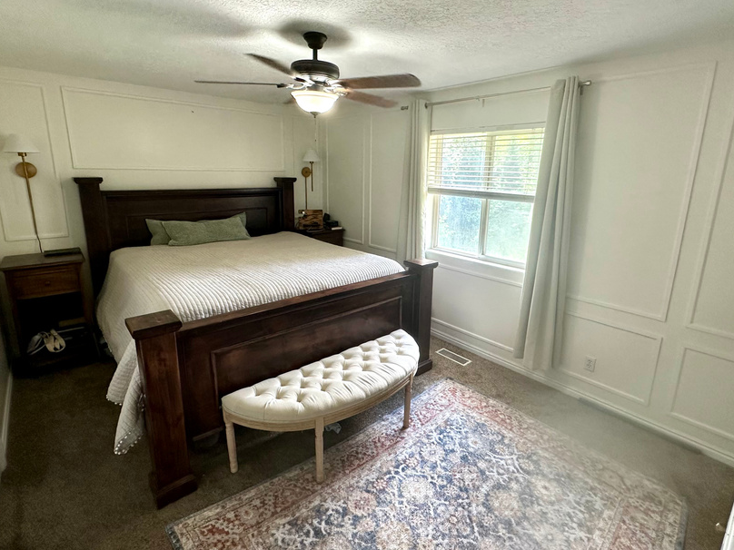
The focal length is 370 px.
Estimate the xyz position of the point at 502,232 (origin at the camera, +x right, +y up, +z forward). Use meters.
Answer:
(1.13, 0.36, 3.03)

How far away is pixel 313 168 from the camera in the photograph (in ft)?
14.9

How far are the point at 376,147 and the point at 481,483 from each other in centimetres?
310

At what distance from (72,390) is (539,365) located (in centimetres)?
339

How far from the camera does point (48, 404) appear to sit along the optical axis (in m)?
2.61

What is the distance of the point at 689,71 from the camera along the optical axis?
6.25 ft

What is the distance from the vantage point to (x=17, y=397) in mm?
2704

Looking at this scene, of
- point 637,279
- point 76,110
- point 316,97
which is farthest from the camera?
point 76,110

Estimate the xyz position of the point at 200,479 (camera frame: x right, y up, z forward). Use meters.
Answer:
(-0.85, -1.04, 2.00)

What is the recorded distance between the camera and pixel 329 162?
177 inches

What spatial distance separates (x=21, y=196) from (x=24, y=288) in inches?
31.6

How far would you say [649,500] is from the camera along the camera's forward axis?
6.15 ft

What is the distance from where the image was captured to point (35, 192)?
3.09 metres

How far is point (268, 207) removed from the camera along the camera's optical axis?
13.9ft

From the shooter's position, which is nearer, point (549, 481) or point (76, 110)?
point (549, 481)

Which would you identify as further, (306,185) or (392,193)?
(306,185)

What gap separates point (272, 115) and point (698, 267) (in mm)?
4007

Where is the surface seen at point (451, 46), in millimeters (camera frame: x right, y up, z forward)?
(492, 1338, 2059)

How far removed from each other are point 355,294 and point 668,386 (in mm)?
2027

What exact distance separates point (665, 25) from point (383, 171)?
252cm

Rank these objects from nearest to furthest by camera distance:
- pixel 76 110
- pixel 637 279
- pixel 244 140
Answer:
pixel 637 279 → pixel 76 110 → pixel 244 140

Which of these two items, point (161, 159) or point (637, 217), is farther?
point (161, 159)

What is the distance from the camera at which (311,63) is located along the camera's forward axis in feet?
5.96
